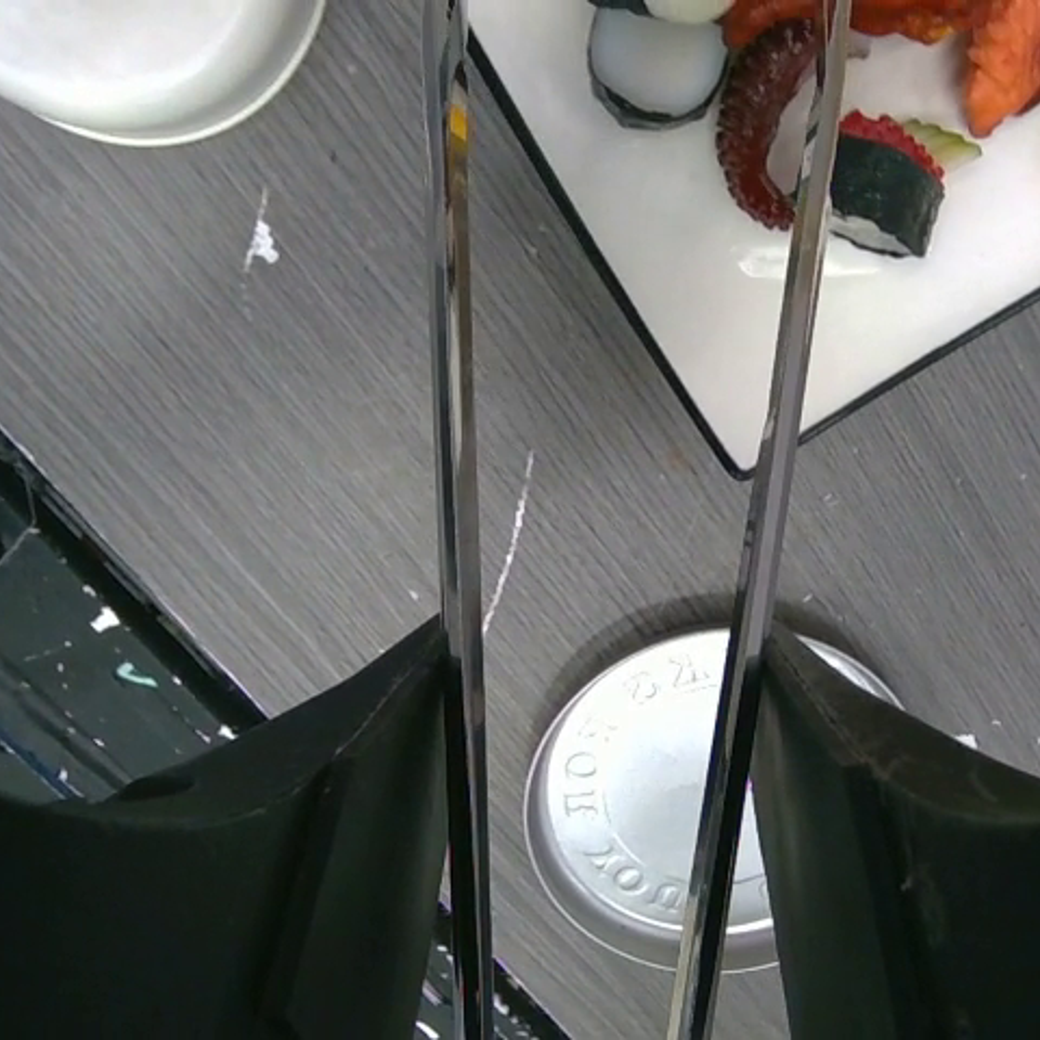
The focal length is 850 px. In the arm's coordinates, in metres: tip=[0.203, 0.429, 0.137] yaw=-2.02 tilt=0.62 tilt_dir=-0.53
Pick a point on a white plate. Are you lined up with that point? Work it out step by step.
White plate: pixel (1025, 215)
Spot straight below the gripper: (587, 489)
Offset right in the picture ~ 0.121 m
Offset up in the picture ~ 0.079 m
Picture right, in the arm's axes = (cos(yaw), sin(yaw)) = (cos(-2.02), sin(-2.02)) = (-0.434, -0.901)
Picture up, in the arm's axes = (-sin(yaw), cos(yaw)) = (0.901, -0.434)
Move = offset right * picture right + offset up * picture up = 0.121 * (-0.434, -0.901) + 0.079 * (0.901, -0.434) = (0.019, -0.143) m
Target = tip + move = (0.203, 0.429) + (0.019, -0.143) = (0.222, 0.286) m
Length of the move = sqrt(0.019**2 + (-0.143)**2) = 0.144 m
Lined up (within 0.02 m)? 0.144 >= 0.02, so no
